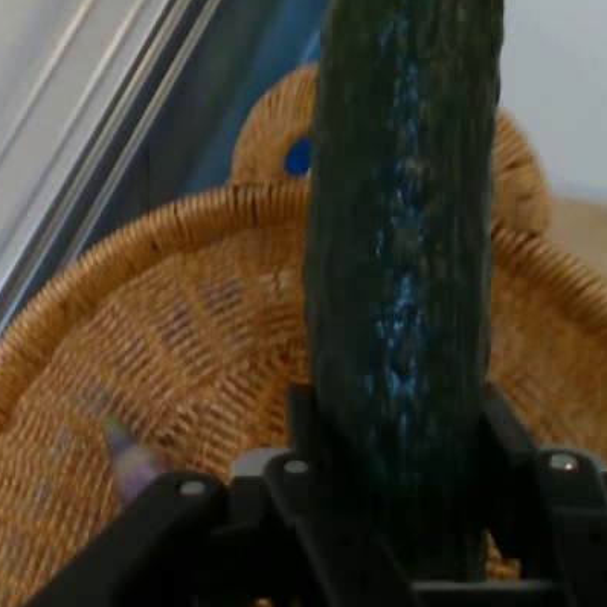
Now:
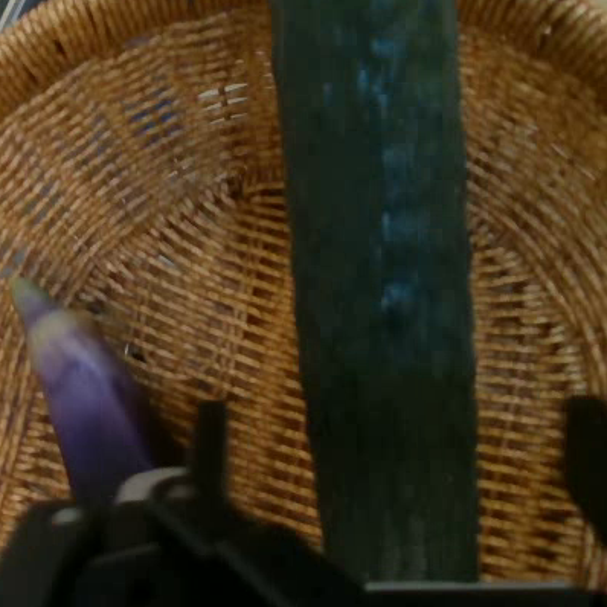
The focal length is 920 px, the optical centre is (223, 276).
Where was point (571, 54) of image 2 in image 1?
[538, 277]
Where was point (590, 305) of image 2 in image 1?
hidden
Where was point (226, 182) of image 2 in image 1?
[276, 347]
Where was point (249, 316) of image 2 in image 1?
hidden
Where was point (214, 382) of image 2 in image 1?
hidden
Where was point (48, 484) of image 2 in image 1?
hidden
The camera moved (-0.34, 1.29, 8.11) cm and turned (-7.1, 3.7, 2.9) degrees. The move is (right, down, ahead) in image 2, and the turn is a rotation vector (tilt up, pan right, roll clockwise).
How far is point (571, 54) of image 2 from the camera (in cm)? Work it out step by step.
Match in image 1: (538, 277)
Lens distortion: small
With the camera's turn undone = (538, 277) rotated by (7.1, -3.7, -2.9) degrees = (472, 149)
Parallax in x = 472 - 571 = -99 px
Pixels from centre = 472 - 223 = 249 px
Depth = (focal length * move right - pixels from centre * move ahead) / parallax = (920 * (-0.34) - 249 * 8.11) / (-99) = (-312.8 - 2019.39) / (-99) = -2332.19 / (-99) = 23.6 cm
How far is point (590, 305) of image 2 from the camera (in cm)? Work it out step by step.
Match in image 1: hidden, so can't triangulate
Depth ~ 27.4 cm
